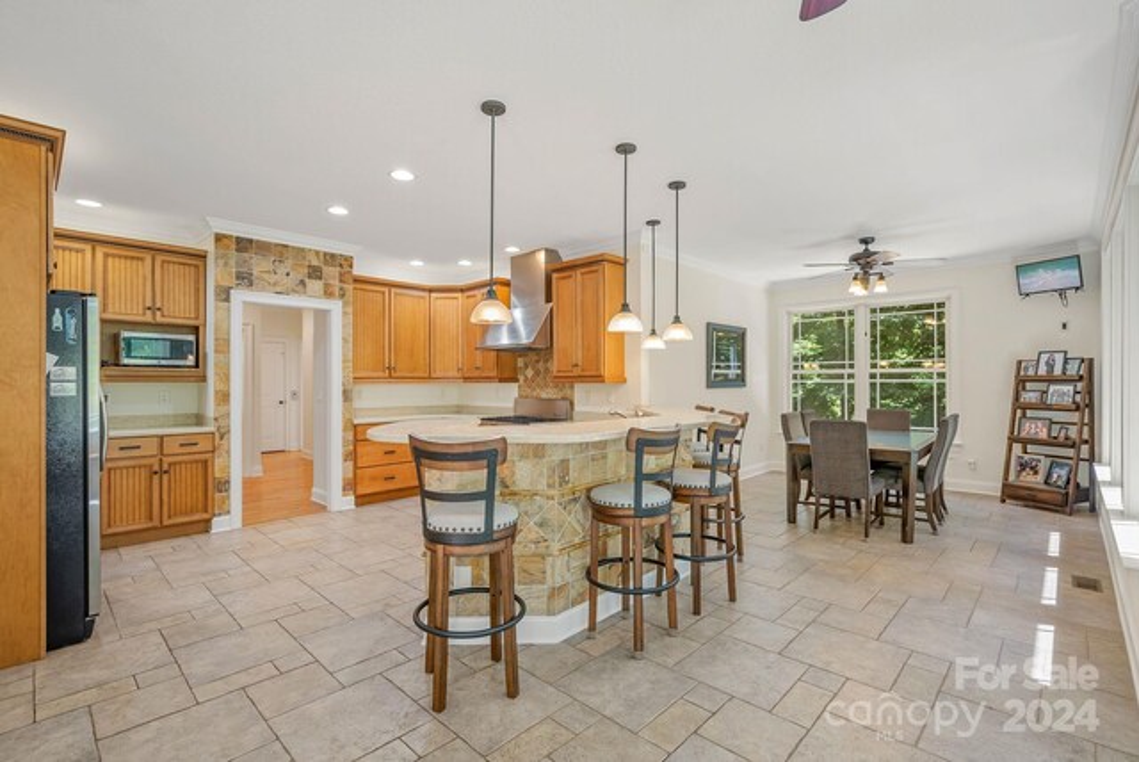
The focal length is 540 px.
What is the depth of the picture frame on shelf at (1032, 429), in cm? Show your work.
Edge pixels: (1017, 427), (1050, 427)
Physical size ≈ 33.4 cm
Size in the image = 1050 − 1017 = 33 px
Depth = focal length × physical size / size in the image = 540 × 33.4 / 33 = 546.5 cm
